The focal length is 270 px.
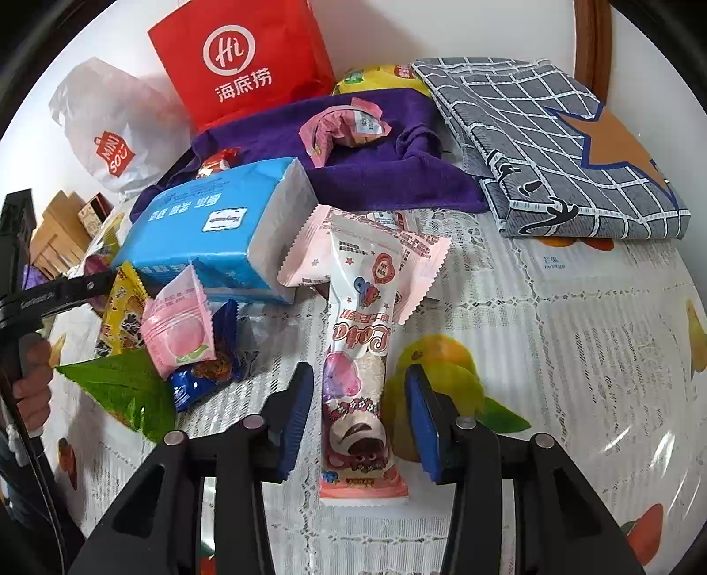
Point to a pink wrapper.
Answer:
(424,257)

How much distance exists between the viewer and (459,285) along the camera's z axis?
5.91 inches

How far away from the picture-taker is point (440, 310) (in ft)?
0.474

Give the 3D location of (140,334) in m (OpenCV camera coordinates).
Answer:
(-0.148, 0.023, 0.139)

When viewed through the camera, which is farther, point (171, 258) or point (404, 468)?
point (171, 258)

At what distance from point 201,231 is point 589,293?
239 mm

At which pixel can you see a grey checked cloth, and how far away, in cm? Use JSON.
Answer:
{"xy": [553, 146], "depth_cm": 17.6}

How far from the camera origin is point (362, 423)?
0.303ft

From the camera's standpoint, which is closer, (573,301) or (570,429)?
(570,429)

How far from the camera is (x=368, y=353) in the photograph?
9.8 centimetres

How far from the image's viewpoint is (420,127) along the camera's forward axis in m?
0.183

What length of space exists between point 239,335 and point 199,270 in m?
0.049

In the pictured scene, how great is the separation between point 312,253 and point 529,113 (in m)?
0.302

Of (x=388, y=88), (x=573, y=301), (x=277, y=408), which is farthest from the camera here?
(x=388, y=88)

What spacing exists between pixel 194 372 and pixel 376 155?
0.730ft

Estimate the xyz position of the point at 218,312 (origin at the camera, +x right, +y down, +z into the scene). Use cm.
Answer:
(-8.8, 0.7, 15.5)

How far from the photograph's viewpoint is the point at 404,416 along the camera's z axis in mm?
119

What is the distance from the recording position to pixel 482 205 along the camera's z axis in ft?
0.572

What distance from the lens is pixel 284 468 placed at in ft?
0.208
